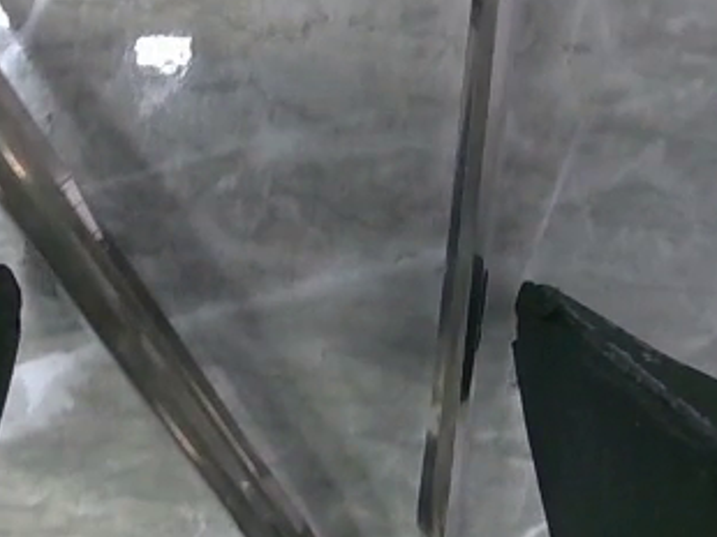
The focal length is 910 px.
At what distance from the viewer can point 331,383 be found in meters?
0.168

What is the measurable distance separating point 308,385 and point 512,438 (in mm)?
40

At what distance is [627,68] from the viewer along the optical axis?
0.137 m

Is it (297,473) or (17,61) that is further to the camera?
(297,473)

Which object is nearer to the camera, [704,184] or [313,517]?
[704,184]

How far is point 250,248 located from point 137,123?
0.029 metres

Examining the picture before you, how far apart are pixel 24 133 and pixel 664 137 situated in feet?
0.333

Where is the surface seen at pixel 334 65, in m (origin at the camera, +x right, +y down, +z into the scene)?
(-0.004, -0.031, 0.136)

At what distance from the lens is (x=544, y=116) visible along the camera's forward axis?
0.141 m

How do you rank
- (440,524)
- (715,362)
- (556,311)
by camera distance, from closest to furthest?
(556,311) → (715,362) → (440,524)

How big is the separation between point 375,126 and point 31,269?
0.065 m

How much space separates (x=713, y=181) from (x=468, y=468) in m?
0.071

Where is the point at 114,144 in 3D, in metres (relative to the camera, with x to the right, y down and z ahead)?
(-0.039, -0.020, 0.143)

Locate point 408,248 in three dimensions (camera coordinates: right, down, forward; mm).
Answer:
(8, -4, 153)

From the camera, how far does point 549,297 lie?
0.138 meters

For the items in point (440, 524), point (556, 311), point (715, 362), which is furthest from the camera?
point (440, 524)

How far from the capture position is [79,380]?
168 mm

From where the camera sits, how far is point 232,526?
18.8 cm

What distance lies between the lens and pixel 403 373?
16.7 cm

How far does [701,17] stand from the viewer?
0.133m

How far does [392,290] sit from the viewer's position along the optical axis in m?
0.158

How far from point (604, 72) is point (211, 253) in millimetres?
70

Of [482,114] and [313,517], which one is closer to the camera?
[482,114]
